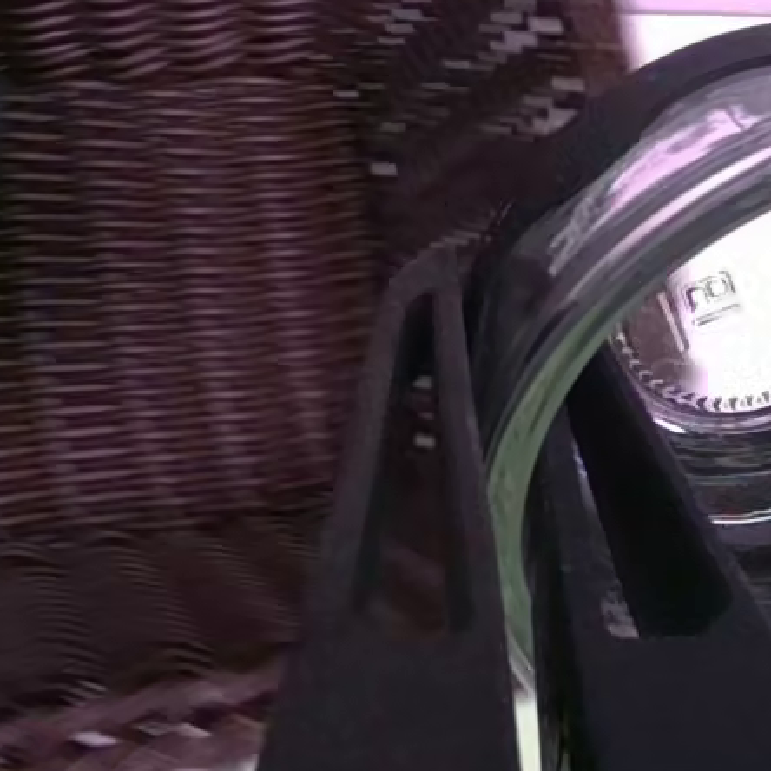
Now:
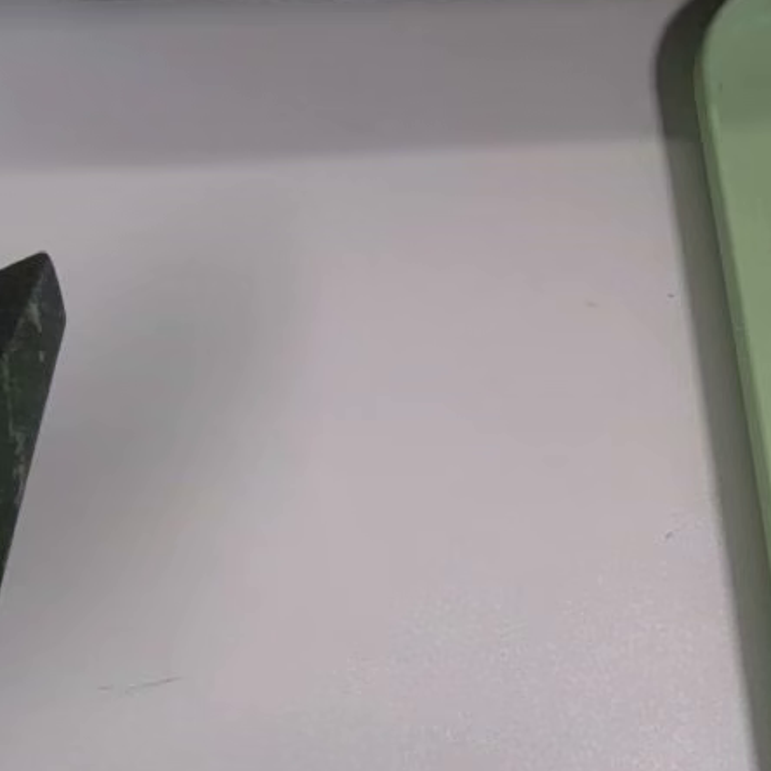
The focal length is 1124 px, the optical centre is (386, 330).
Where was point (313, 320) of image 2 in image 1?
out of view
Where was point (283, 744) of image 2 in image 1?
out of view
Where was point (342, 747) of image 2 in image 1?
out of view
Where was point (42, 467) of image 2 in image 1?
out of view
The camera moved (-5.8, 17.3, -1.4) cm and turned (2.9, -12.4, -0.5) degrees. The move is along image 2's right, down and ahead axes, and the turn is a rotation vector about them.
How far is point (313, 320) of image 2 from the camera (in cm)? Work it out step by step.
In image 1: out of view, so can't triangulate
Depth by eye ≈ 28.2 cm
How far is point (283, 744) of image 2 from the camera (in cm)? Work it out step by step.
In image 1: out of view, so can't triangulate
Depth by eye ≈ 25.4 cm
